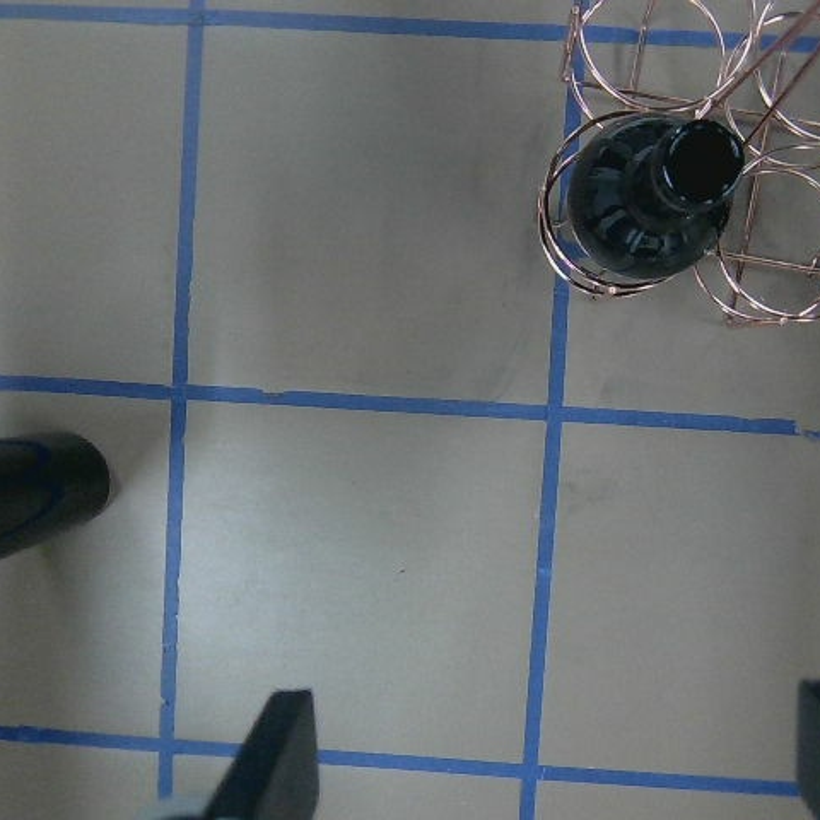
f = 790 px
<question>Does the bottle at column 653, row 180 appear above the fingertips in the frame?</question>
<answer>yes</answer>
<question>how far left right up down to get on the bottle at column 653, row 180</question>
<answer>41 millimeters right, 122 millimeters up</answer>
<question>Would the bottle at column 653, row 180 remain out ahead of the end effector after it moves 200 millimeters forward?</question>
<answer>no</answer>
